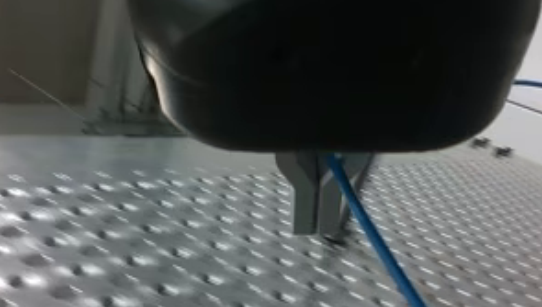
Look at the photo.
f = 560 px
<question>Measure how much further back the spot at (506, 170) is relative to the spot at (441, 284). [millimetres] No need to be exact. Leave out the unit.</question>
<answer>311</answer>
